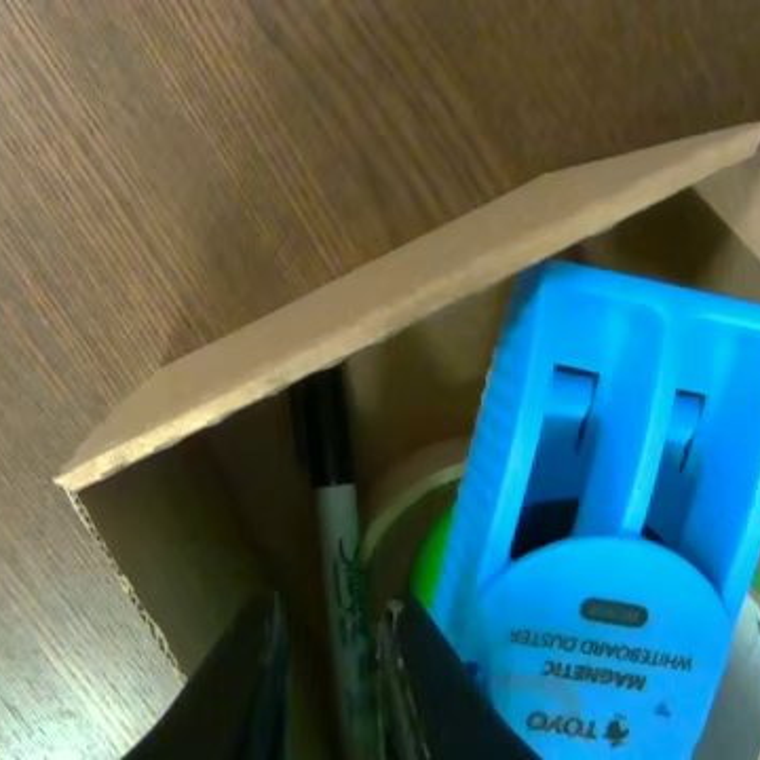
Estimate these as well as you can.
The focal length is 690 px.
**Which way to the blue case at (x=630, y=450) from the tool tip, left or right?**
right

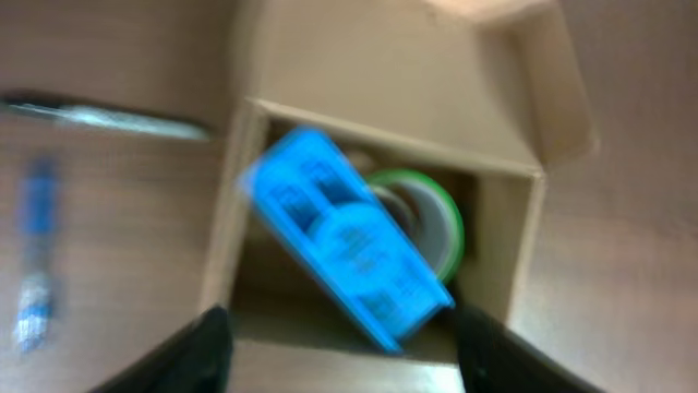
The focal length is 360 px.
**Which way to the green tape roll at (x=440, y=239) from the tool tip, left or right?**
right

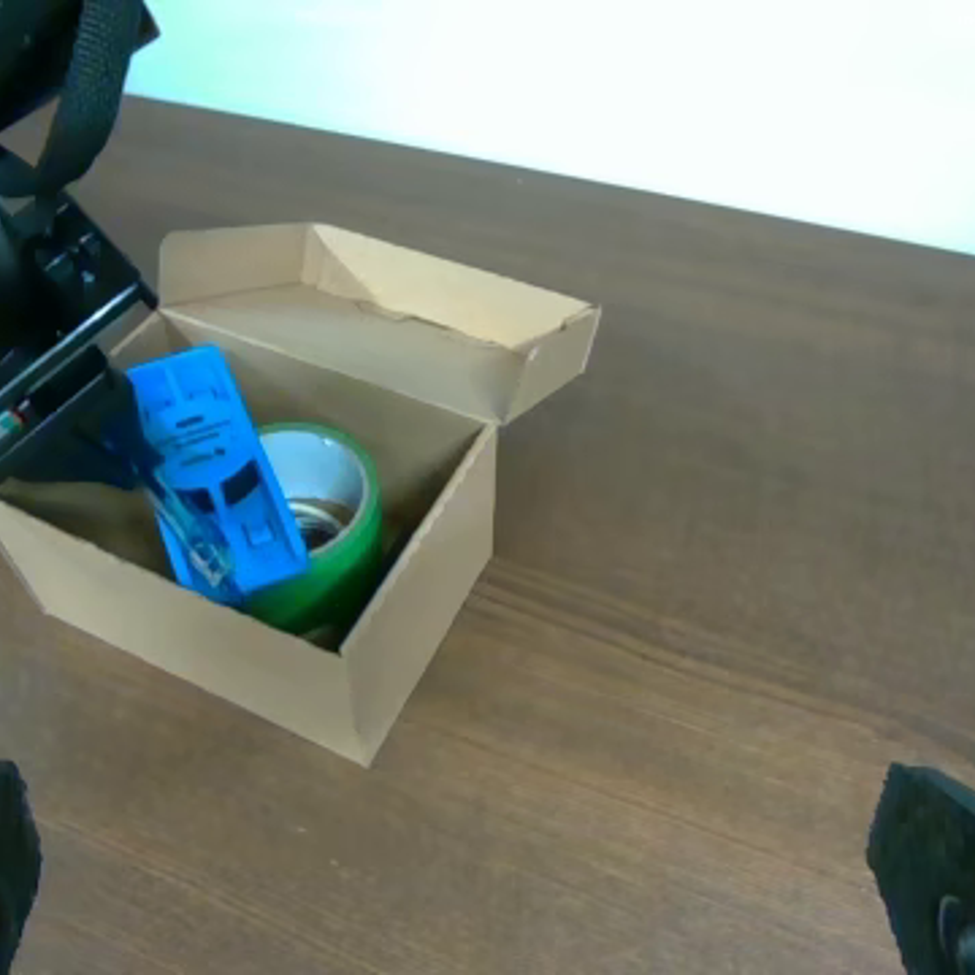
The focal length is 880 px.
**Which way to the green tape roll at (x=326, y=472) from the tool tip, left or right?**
left

